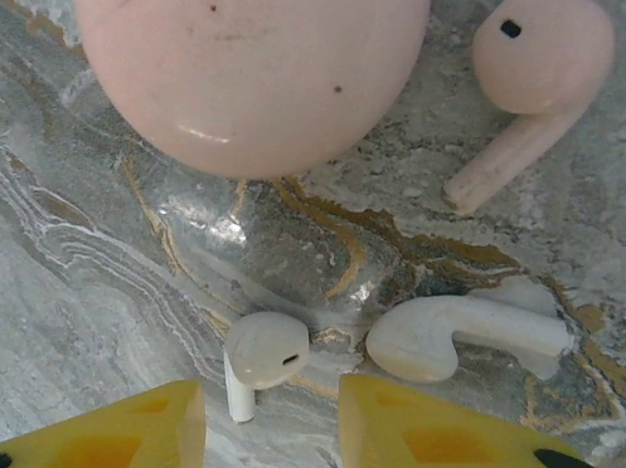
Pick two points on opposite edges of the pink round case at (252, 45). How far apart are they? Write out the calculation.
Actual size: about 4.6 cm
Edge pixels: (83, 45), (421, 45)
Apparent size = 421 - 83 = 338 px
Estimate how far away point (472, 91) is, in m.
0.074
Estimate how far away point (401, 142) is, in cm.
8.0
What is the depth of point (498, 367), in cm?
9.1
